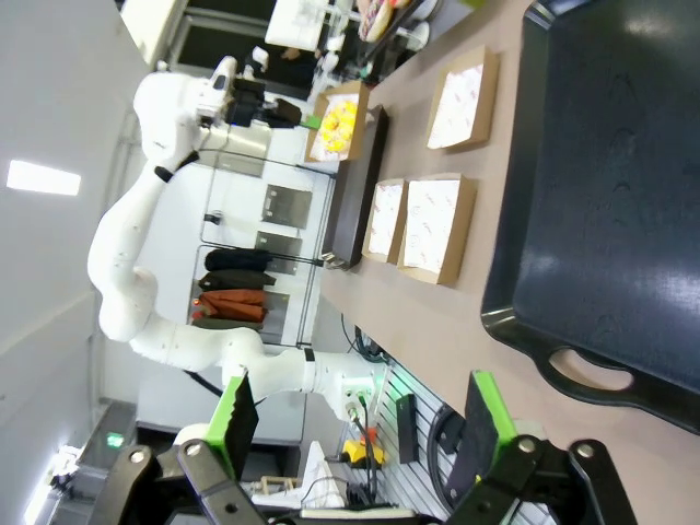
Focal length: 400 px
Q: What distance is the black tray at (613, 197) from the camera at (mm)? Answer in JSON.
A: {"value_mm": 276}
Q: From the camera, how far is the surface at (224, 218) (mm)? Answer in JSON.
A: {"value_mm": 4012}
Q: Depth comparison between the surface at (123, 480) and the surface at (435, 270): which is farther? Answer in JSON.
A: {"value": "surface at (435, 270)"}
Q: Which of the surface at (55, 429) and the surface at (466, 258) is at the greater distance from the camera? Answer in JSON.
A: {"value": "surface at (55, 429)"}
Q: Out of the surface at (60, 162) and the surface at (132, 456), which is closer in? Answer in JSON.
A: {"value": "surface at (132, 456)"}
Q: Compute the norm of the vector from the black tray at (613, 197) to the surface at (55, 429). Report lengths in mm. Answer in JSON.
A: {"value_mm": 3856}
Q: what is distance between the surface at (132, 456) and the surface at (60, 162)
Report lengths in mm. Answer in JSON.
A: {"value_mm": 3019}
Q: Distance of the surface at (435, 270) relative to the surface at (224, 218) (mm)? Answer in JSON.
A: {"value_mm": 3825}
